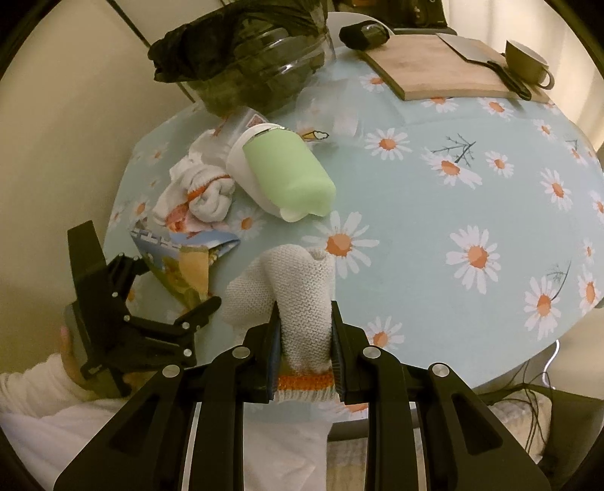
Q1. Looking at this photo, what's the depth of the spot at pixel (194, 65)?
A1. 7 inches from the camera.

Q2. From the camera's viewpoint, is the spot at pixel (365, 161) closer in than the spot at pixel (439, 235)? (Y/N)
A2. N

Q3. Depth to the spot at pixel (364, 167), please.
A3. About 9 inches from the camera.

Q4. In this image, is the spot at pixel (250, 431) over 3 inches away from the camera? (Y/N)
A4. Y

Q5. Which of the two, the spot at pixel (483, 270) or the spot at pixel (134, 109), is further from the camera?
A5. The more distant is the spot at pixel (134, 109).

